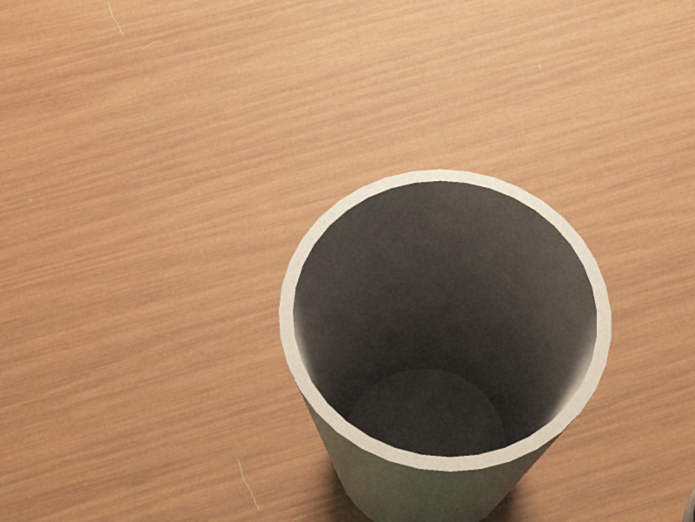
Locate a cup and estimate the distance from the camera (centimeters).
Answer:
(441, 339), 35.2 centimeters

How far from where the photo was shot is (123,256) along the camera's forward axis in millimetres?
387

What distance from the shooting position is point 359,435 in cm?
26.7

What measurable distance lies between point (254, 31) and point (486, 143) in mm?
86

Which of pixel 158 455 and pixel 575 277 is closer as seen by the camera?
pixel 575 277

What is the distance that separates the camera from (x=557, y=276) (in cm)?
29.9

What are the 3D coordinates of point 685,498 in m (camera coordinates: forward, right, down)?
(0.352, 0.091, 0.064)

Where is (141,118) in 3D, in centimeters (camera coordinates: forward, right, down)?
(40.9, -6.5, -4.5)

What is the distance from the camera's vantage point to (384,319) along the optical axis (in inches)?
13.34

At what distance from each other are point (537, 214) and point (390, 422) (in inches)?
3.59

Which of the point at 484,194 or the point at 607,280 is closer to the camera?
the point at 484,194

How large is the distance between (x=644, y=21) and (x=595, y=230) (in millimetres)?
81

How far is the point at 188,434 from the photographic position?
0.361 metres

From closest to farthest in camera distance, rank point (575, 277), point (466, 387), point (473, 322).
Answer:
point (575, 277) → point (473, 322) → point (466, 387)

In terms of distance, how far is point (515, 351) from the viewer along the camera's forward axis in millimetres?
334

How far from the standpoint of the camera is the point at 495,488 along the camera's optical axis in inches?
11.63

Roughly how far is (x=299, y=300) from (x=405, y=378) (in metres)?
0.085

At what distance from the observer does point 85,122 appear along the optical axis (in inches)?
16.08
